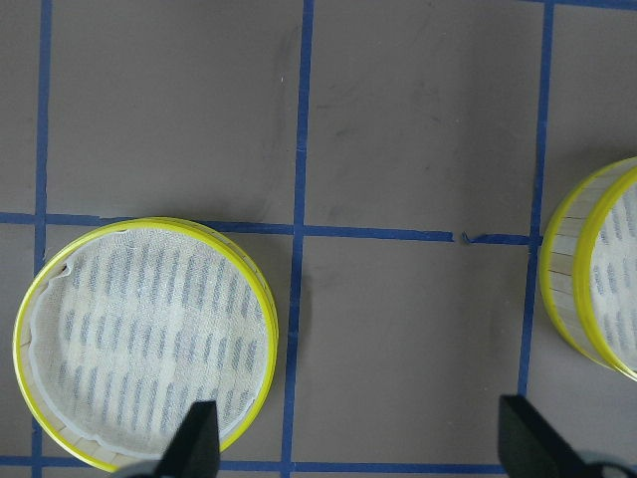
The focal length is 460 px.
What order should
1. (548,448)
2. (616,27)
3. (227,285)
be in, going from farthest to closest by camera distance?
(616,27) → (227,285) → (548,448)

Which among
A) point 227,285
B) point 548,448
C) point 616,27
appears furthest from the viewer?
point 616,27

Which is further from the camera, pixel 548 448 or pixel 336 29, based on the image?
pixel 336 29

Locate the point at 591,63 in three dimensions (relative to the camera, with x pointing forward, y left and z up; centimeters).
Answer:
(45.7, -26.7, 17.3)

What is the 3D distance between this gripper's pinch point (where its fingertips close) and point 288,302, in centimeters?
29.6

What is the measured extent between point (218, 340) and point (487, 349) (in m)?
0.27

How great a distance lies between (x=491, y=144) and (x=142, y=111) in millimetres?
339

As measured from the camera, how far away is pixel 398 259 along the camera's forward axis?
0.46 metres

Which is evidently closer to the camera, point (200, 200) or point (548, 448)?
point (548, 448)

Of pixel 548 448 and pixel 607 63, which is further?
pixel 607 63

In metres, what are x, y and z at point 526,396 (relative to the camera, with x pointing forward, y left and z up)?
(0.475, -0.209, -0.166)

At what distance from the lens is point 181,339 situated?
0.42 metres

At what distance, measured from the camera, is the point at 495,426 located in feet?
1.56

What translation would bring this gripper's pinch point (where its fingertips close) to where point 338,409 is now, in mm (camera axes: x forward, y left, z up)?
(303, -4, -115)

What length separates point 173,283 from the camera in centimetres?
42.0

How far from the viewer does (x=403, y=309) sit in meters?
0.46

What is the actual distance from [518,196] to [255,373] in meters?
0.31

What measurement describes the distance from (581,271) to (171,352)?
1.241 feet

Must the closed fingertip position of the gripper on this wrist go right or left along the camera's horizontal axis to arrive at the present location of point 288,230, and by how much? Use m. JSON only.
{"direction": "left", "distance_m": 0.046}

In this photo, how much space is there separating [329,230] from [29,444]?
361 millimetres

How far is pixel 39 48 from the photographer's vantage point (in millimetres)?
425

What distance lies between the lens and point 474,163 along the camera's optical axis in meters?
0.46

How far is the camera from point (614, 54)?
458 mm

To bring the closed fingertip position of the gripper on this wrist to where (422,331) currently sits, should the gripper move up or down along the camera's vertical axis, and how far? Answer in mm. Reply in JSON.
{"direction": "down", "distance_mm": 36}

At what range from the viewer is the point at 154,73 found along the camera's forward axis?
0.43 metres

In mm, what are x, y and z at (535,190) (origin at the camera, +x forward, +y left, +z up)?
(463, -213, 46)

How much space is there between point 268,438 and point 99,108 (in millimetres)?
360
